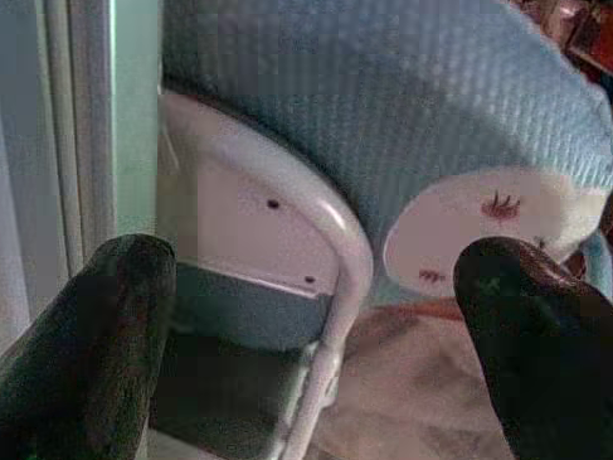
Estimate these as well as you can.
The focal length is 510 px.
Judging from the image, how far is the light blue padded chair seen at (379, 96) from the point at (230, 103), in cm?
roughly 9.6 centimeters

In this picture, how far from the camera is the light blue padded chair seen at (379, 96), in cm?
roughly 30.3 centimeters

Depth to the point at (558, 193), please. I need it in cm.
roughly 33.0 centimeters

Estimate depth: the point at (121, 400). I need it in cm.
roughly 6.9 centimeters

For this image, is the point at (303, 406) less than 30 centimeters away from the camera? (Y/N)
N

